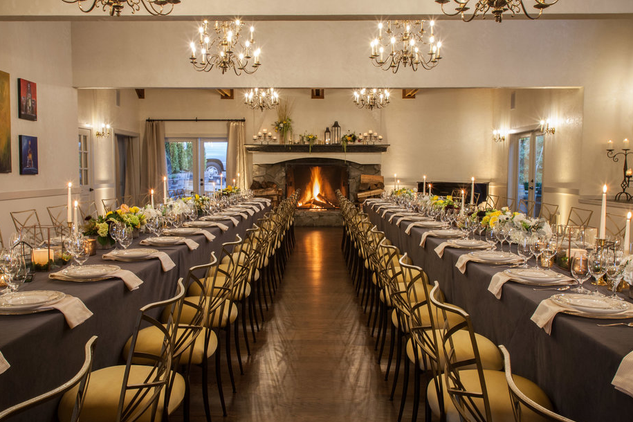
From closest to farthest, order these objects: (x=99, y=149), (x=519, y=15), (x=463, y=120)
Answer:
(x=519, y=15) → (x=99, y=149) → (x=463, y=120)

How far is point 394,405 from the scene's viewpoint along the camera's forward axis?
9.78 ft

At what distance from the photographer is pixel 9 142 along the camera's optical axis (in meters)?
6.97

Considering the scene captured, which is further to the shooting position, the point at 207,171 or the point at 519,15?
the point at 207,171

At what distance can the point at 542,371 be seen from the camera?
2060 mm

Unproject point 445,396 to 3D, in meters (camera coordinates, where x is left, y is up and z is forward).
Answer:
(-0.54, -0.77, 2.01)

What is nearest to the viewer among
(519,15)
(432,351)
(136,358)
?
(432,351)

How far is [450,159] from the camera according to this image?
13528 millimetres

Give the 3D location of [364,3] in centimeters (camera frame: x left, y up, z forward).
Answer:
(-55, 236, 547)

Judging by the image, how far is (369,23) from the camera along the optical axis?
8370mm

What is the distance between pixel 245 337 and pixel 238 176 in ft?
32.2

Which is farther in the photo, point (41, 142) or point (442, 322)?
point (41, 142)

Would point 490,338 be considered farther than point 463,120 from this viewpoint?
No

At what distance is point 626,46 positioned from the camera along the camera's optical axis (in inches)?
339

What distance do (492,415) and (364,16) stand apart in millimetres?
4807

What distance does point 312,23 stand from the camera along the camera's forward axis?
845cm

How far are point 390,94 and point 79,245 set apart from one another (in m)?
11.8

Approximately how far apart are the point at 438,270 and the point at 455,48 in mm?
5965

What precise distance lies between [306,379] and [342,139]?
1052cm

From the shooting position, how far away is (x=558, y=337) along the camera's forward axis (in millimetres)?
1908

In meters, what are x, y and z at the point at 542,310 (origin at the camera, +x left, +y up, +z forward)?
(-0.94, -0.42, 2.01)

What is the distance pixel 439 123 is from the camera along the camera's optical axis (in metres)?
13.5

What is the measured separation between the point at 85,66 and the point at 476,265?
8.35 metres
